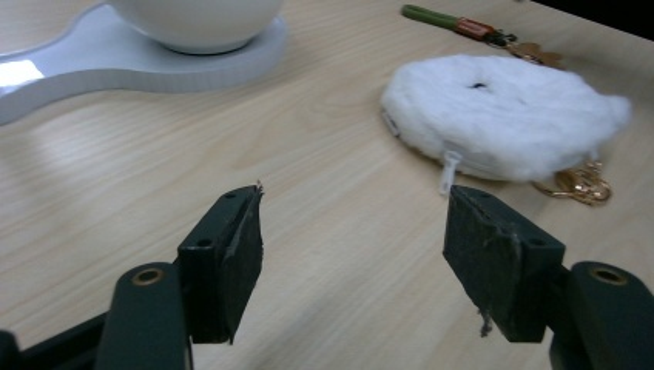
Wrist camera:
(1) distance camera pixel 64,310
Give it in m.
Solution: Approximately 0.126 m
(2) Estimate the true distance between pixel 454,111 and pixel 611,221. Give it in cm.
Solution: Approximately 10.8 cm
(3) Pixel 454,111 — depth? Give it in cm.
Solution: Approximately 20.2 cm
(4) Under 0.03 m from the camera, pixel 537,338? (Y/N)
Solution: N
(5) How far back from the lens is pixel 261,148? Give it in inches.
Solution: Approximately 7.9 in
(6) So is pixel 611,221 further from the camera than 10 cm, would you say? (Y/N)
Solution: Y
